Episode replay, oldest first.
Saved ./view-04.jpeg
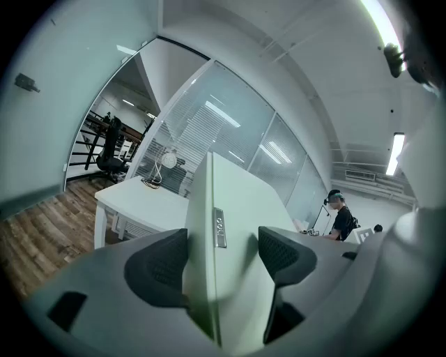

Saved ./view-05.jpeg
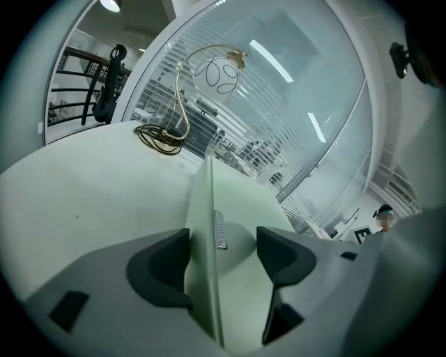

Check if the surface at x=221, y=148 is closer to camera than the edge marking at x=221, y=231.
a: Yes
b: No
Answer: b: No
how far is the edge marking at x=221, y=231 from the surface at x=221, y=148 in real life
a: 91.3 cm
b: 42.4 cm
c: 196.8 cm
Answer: b: 42.4 cm
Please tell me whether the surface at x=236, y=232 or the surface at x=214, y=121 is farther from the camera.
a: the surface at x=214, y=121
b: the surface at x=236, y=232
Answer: a: the surface at x=214, y=121
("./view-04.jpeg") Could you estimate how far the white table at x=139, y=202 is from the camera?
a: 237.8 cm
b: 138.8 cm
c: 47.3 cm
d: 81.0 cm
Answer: c: 47.3 cm
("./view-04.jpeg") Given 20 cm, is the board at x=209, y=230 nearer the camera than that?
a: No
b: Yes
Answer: b: Yes
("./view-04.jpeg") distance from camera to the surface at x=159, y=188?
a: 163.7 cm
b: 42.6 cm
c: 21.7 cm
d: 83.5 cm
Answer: d: 83.5 cm
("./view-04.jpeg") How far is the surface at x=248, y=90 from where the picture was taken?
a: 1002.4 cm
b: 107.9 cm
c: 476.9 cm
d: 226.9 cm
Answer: b: 107.9 cm
